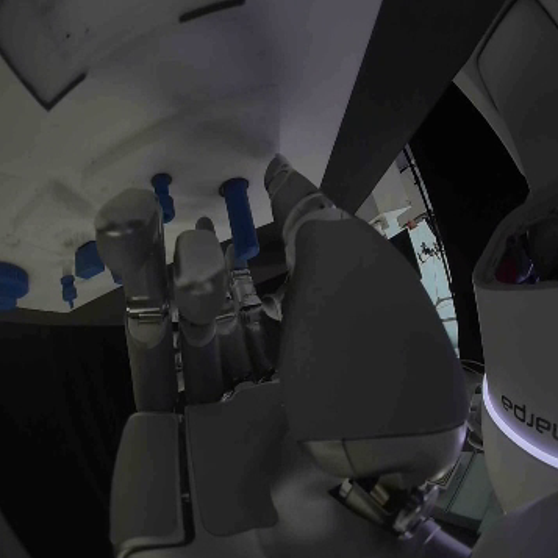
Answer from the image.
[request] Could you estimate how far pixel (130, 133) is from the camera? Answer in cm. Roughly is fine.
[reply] ~8 centimeters
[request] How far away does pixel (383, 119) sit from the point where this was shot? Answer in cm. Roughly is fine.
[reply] ~14 centimeters
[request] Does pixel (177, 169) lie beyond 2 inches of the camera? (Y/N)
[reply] Y
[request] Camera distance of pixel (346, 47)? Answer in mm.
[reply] ~75 millimeters
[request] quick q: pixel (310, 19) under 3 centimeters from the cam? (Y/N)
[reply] N
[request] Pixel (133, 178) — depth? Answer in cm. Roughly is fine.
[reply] ~10 centimeters
